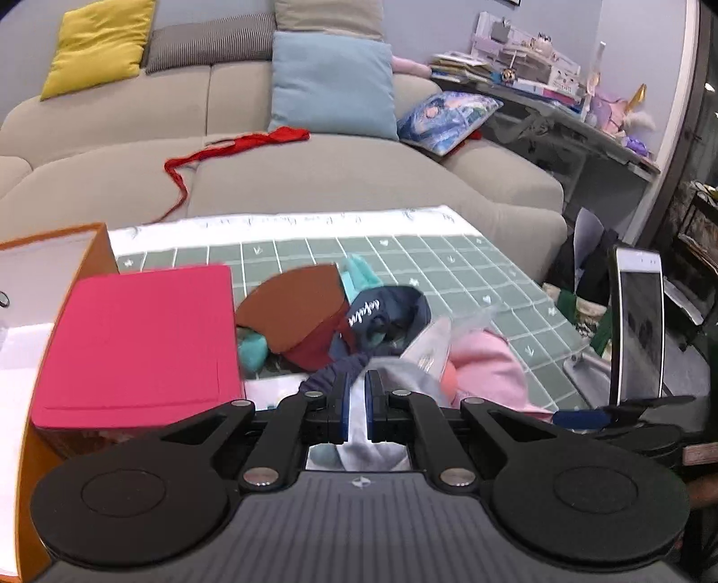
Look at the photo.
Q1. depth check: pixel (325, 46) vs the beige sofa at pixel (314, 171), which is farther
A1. Pixel (325, 46) lies farther out.

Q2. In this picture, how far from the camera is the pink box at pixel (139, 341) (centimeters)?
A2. Maybe 14.4 cm.

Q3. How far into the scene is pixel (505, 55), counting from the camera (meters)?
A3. I'd estimate 1.174 m.

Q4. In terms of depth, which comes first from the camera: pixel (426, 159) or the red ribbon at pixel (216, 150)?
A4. The nearer one is the red ribbon at pixel (216, 150).

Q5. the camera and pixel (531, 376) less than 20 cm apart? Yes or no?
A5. no

